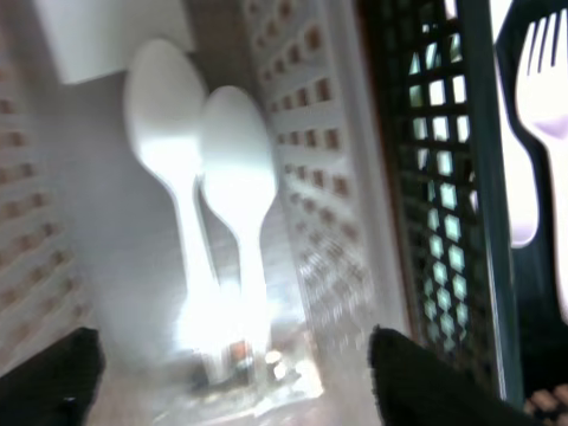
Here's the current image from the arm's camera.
- gripper-frame offset to the white plastic fork at (x=542, y=92): 14.2 centimeters to the right, 4.5 centimeters up and 10.9 centimeters forward
- TCP line-up move for the white spoon at (x=240, y=184): 0.5 centimeters to the right and 0.4 centimeters up
- axial distance tip to the white spoon at (x=240, y=184): 10.0 centimeters
